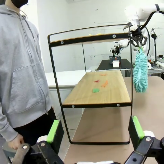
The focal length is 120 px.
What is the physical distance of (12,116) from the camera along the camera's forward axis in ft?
1.494

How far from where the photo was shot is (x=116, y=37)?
265 millimetres

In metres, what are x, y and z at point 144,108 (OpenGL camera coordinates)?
(0.306, -0.127, -0.539)

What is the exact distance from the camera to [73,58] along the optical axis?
3.494 meters

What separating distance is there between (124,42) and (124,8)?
1.768 metres

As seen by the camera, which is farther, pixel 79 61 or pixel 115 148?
pixel 79 61

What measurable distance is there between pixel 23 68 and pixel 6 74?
0.091 m

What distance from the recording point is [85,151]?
356 mm

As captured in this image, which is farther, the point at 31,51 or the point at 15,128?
the point at 31,51

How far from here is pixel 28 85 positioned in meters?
0.519

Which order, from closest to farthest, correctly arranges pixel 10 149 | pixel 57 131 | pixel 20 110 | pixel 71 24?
pixel 57 131
pixel 20 110
pixel 10 149
pixel 71 24

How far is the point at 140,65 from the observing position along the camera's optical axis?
1.876 feet

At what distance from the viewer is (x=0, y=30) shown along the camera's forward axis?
38.4 cm

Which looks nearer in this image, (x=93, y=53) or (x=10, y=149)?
(x=10, y=149)

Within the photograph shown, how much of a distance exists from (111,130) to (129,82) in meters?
0.579

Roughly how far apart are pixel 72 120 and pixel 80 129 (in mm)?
1572

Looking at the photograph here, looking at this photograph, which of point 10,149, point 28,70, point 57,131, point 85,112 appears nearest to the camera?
point 57,131

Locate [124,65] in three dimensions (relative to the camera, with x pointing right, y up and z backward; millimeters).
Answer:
(706, 273, -1979)

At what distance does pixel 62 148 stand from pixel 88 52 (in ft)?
8.718

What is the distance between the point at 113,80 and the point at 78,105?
229 millimetres

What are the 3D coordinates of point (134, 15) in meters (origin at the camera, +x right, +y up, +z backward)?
(0.338, 0.447, -0.688)

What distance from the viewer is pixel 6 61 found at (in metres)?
0.421

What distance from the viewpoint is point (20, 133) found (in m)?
0.497
